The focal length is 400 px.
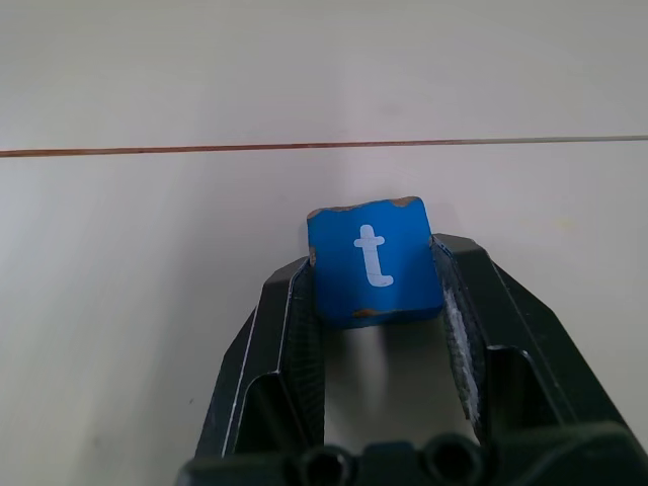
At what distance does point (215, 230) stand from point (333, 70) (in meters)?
0.08

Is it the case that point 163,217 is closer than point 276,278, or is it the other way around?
point 276,278

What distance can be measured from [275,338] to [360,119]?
0.303 feet

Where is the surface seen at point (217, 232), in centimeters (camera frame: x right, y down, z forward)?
(-3.0, -0.3, 11.8)

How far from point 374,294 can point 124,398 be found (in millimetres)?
66

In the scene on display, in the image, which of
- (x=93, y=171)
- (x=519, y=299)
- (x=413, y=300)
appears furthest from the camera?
(x=93, y=171)

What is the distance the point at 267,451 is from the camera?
0.06 metres

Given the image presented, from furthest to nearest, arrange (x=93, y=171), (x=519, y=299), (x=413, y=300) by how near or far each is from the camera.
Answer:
(x=93, y=171) > (x=413, y=300) > (x=519, y=299)

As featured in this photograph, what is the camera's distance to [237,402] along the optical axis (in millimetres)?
62

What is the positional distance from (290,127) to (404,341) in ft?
0.27

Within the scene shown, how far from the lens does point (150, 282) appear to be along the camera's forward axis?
0.368 feet

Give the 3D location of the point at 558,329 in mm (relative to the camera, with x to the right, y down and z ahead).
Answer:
(38, 14, 63)

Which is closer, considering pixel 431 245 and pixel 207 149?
pixel 431 245

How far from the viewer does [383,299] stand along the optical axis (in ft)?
0.32

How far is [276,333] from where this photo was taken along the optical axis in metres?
0.07

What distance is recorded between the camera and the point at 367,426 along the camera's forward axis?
8.9 centimetres

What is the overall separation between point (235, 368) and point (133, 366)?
0.160ft

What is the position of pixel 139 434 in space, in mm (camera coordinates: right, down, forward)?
(-42, 45, 93)

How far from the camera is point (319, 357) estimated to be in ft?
0.29

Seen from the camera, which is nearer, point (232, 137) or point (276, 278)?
point (276, 278)

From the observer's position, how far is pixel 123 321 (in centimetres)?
10.7

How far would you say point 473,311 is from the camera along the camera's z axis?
0.07 meters

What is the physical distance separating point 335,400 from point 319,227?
0.146 ft
